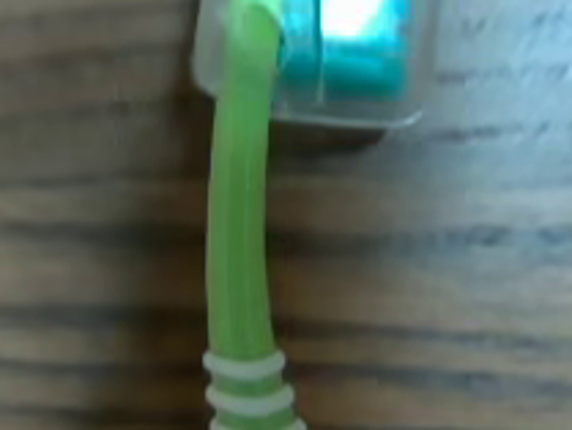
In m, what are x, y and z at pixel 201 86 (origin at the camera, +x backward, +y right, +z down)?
(-0.100, -0.009, -0.014)

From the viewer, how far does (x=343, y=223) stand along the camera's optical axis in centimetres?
10.2

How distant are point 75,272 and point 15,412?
1.8 cm

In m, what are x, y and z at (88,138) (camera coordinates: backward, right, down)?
(-0.102, -0.022, -0.009)

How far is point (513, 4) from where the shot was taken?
100 millimetres

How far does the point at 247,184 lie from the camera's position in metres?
0.092

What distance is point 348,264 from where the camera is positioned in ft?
0.335

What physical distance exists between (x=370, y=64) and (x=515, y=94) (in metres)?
0.018

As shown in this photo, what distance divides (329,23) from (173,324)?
3.8 centimetres

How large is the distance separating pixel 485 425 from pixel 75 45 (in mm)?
64

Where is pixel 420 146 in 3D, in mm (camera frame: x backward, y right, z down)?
(-101, 15, -8)

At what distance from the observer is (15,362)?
0.104 m

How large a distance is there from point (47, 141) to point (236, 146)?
2.4 cm

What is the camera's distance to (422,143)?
0.332 ft

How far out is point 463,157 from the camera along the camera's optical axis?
10.1cm

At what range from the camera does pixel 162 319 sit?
0.338 feet

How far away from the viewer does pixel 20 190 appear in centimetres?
10.3
